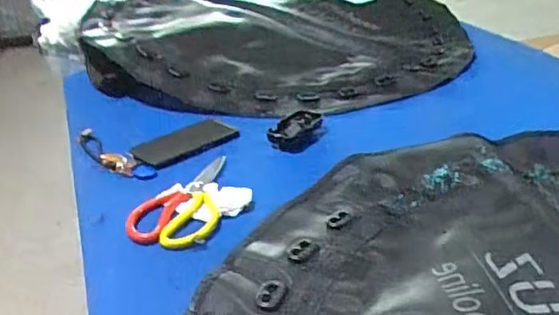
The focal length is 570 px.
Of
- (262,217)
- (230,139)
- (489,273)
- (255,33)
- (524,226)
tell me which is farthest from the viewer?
(255,33)

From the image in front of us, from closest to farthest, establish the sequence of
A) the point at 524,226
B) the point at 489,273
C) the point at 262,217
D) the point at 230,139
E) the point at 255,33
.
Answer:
the point at 489,273
the point at 524,226
the point at 262,217
the point at 230,139
the point at 255,33

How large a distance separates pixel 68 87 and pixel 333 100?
0.550 meters

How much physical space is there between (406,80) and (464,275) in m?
0.660

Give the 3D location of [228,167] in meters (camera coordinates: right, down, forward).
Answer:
(-0.072, 0.014, 0.820)

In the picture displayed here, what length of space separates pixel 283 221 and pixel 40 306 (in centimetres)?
158.7

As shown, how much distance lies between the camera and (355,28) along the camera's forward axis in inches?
54.51

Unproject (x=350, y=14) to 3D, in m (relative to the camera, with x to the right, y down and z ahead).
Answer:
(0.179, -0.357, 1.438)

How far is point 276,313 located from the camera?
55.6 centimetres

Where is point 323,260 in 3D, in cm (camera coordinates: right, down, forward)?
(4.8, 11.3, 63.0)

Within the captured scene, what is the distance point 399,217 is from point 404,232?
0.029 m

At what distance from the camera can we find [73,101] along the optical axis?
1169 mm

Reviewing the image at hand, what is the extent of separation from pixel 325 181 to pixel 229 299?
0.833 ft

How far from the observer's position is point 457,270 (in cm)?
58.8

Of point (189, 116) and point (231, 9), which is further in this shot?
point (231, 9)

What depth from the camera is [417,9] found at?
1.408 m

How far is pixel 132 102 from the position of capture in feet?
3.496

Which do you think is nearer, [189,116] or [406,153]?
[406,153]

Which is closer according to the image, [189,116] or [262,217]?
[262,217]

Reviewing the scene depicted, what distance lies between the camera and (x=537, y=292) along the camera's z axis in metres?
0.542

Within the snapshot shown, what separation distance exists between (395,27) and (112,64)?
0.704m

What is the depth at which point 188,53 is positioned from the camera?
1120mm

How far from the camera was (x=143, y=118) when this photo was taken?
105.6cm
